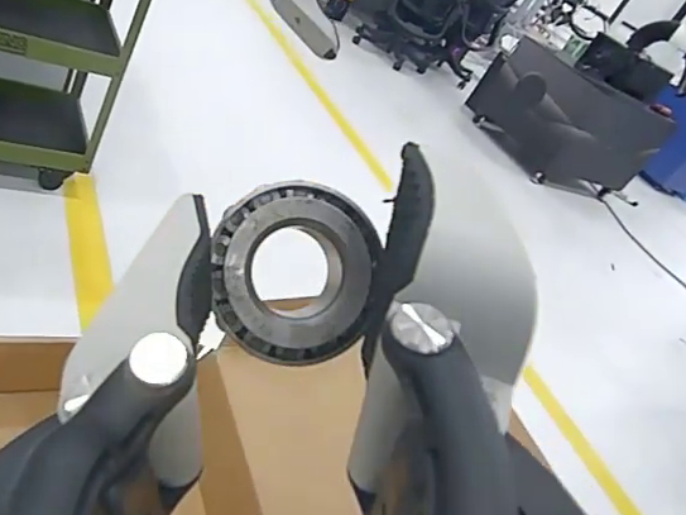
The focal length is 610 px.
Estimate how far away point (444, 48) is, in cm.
422.6
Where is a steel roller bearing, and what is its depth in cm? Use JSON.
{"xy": [303, 335], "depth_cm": 11.8}
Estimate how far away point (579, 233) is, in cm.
313.2
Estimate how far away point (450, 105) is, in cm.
388.0
